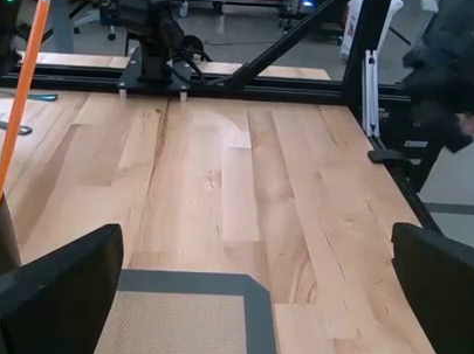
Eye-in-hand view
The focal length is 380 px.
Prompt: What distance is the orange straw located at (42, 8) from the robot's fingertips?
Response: The gap is 7.0in.

